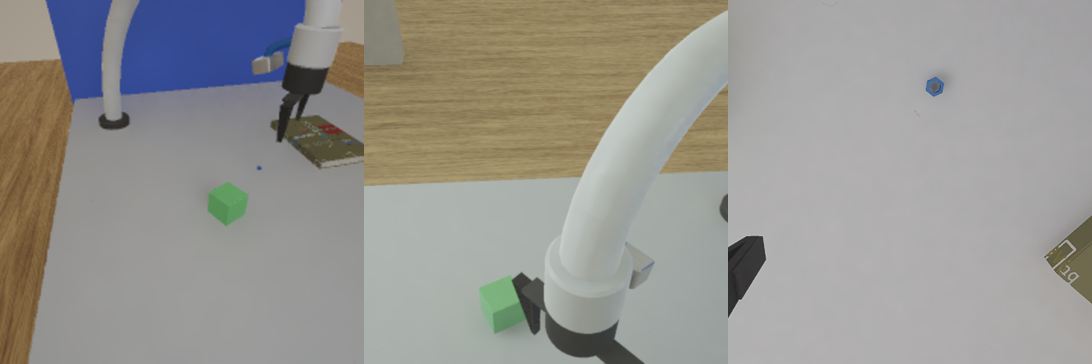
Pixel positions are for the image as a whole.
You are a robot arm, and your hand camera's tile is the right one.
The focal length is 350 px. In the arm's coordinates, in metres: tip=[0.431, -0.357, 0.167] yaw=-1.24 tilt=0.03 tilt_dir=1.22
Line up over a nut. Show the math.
Nut: at (940, 89)
Spot straight below the gripper: (918, 157)
Offset right in the image ≈ 0.011 m
Offset up in the image ≈ 0.042 m
Image right, in the arm's axes = (cos(yaw), sin(yaw)) = (cos(-1.24), sin(-1.24)) = (0.325, -0.946)
Image up, in the arm's axes = (-sin(yaw), cos(yaw)) = (0.946, 0.325)
Move = offset right · image right + offset up · image up = 0.011 · (0.325, -0.946) + 0.042 · (0.946, 0.325) = (0.043, 0.003) m
New position = tip + move = (0.431, -0.357) + (0.043, 0.003) = (0.474, -0.354) m
Distance to move = √(0.043² + 0.003²) = 0.043 m
Lined up before the move (within 0.02 m)? 0.043 ≥ 0.02, so no
